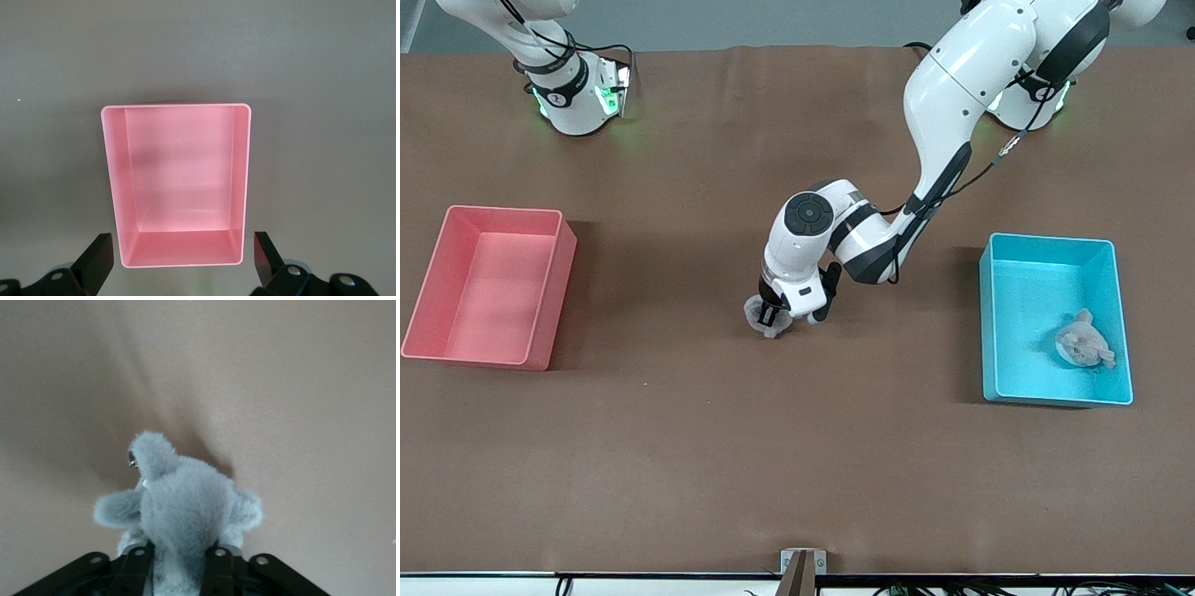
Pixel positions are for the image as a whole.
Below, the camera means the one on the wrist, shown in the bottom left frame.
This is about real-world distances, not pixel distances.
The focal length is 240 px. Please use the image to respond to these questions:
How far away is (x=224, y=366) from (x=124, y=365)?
6.1cm

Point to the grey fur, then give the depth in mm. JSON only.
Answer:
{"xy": [180, 505], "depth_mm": 125}

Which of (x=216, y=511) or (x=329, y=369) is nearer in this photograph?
(x=216, y=511)

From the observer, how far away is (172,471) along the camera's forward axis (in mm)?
136

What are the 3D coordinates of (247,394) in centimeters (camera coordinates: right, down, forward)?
(3.3, -3.5, 16.2)

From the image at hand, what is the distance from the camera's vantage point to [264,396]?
164mm

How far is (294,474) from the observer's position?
0.613 feet

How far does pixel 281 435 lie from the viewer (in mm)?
175

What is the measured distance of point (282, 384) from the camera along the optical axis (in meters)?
0.163

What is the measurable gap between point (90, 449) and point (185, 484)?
0.073m

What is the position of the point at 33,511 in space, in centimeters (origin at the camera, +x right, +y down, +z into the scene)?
(-11.5, 4.4, 16.9)

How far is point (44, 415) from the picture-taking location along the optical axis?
0.492 feet

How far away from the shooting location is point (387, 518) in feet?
0.707

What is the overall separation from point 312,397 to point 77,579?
172mm

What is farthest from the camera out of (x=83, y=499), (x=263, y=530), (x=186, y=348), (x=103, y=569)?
(x=263, y=530)

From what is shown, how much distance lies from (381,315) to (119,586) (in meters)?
0.213

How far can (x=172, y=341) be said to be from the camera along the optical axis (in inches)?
5.74
